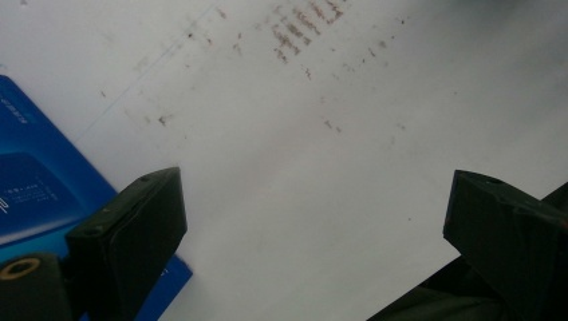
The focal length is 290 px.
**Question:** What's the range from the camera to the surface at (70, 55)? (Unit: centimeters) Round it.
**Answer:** 25cm

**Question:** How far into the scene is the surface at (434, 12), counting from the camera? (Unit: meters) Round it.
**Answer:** 0.23m

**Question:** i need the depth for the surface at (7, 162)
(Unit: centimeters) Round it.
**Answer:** 20cm

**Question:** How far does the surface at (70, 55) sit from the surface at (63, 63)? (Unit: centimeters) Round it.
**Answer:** 1cm

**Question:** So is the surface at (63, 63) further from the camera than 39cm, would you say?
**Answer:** No

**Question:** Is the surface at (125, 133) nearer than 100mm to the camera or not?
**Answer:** No

